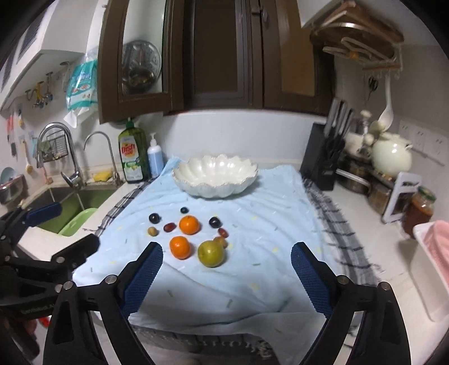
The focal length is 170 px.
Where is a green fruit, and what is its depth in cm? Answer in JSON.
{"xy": [211, 251], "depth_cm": 28.4}
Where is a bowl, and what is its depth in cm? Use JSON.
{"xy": [222, 176], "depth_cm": 64.7}
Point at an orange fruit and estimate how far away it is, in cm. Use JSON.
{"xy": [180, 246], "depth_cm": 30.0}
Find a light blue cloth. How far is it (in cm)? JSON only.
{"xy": [256, 294], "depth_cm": 23.5}
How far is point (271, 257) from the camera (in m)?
0.311
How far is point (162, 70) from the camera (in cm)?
50.9
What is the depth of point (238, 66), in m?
0.642
